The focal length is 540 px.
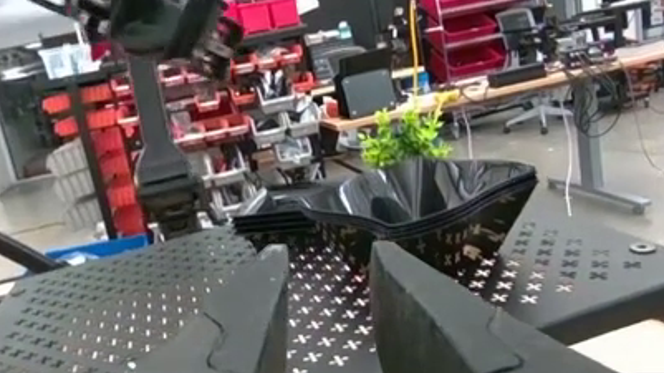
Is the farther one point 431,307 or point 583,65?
point 583,65

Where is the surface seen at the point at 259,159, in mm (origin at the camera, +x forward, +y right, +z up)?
(2409, -336, 120)

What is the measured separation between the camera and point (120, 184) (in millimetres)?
2404

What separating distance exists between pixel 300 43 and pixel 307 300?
2188 millimetres

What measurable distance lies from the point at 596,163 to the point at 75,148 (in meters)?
2.62

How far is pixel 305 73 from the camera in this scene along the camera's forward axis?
244.2cm

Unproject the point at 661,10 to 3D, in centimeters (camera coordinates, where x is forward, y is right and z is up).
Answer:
(435.7, 251.0, 135.3)

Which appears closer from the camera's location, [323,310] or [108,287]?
[323,310]

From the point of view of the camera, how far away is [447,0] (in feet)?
11.72

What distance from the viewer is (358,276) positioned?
10.70 inches

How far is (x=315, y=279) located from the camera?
0.28m

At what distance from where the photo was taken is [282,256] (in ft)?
0.32

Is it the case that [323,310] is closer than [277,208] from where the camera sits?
Yes

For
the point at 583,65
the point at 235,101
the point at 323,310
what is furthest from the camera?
the point at 583,65

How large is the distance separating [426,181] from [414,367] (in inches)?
8.68

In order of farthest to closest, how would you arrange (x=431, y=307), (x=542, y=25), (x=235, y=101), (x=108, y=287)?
(x=542, y=25), (x=235, y=101), (x=108, y=287), (x=431, y=307)

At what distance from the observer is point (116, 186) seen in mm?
2402

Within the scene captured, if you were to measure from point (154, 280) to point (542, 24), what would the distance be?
365.6 centimetres

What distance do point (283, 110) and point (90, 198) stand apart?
1025 millimetres

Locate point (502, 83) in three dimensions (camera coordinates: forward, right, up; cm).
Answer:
(260.8, 79.1, 48.5)

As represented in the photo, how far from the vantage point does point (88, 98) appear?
2350 mm

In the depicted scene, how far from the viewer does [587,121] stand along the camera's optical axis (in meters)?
2.85

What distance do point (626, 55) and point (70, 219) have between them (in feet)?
9.82
